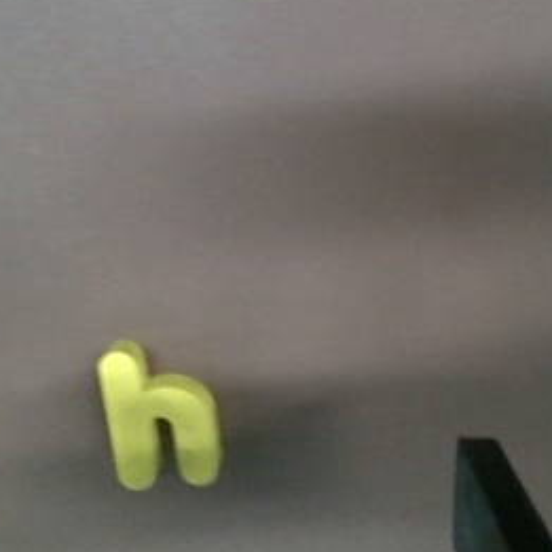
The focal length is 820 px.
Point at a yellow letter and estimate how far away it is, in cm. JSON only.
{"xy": [136, 398], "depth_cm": 18.1}
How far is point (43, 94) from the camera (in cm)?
18.0
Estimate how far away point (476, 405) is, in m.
0.184
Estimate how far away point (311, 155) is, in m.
0.178
